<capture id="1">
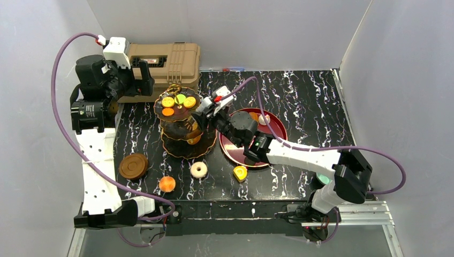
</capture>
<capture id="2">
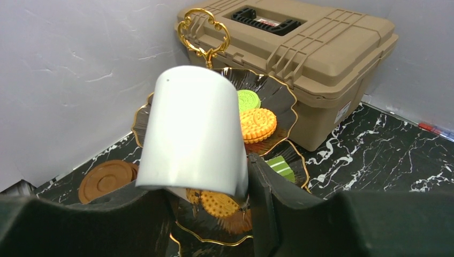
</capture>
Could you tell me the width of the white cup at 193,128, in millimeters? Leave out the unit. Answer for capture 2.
48
